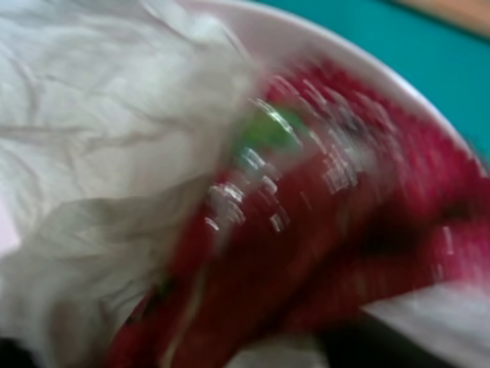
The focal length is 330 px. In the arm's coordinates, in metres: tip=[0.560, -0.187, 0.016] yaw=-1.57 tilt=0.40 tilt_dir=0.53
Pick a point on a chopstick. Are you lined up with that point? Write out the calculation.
Chopstick: pixel (486, 16)
Where the gripper would land: (192, 302)
Gap right in the image ≈ 0.075 m
Gap up in the image ≈ 0.079 m
Image right, in the arm's axes = (cos(yaw), sin(yaw)) = (cos(-1.57), sin(-1.57)) = (0.001, -1.000)
Image up, in the arm's axes = (-sin(yaw), cos(yaw)) = (1.000, 0.001)
Move = gap right · image right + gap up · image up = 0.075 · (0.001, -1.000) + 0.079 · (1.000, 0.001) = (0.079, -0.075) m
New position = tip + move = (0.560, -0.187) + (0.079, -0.075) = (0.639, -0.262) m
Length of the move = √(0.079² + (-0.075)²) = 0.109 m
Lined up (within 0.02 m)? 0.109 ≥ 0.02, so no
